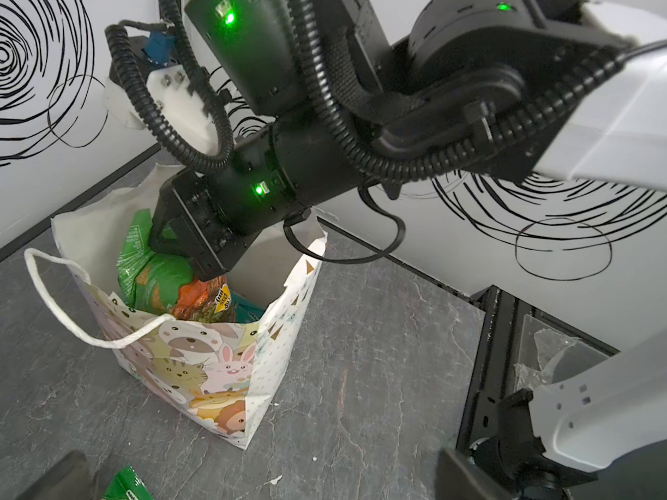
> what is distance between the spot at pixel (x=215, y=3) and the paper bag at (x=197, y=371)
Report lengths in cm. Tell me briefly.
Best guess: 25.5 cm.
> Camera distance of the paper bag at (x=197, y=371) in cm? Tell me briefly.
Around 29.9 cm.
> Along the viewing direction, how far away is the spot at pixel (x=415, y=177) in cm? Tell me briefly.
Its depth is about 17.5 cm.
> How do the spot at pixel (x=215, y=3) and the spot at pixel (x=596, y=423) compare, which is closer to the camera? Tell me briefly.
The nearer one is the spot at pixel (x=215, y=3).
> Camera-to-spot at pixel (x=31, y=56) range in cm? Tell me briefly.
The depth is 45.8 cm.
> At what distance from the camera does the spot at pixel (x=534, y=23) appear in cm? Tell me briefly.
That's 16.0 cm.
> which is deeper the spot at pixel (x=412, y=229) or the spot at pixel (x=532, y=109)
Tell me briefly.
The spot at pixel (x=412, y=229), by depth.
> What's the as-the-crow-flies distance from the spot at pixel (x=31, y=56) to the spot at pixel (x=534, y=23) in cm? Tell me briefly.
Around 61.8 cm, point to point.
